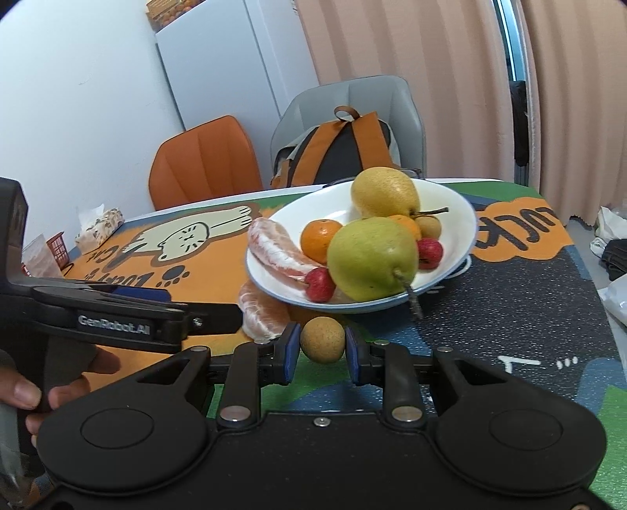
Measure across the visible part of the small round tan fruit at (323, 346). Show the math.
Physical size ≈ 2.3 cm
Endpoints: (323, 316), (323, 364)
Size in pixels = 364 − 316 = 48 px
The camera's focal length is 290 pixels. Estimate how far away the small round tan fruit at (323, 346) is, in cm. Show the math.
Distance from the camera = focal length × physical size ÷ size in pixels = 290 × 2.3 ÷ 48 = 13.9 cm
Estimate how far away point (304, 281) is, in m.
0.228
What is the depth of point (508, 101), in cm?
103.5
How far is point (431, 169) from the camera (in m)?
1.376
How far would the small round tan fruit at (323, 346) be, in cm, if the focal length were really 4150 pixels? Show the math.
Distance from the camera = focal length × physical size ÷ size in pixels = 4150 × 2.3 ÷ 48 = 198.9 cm
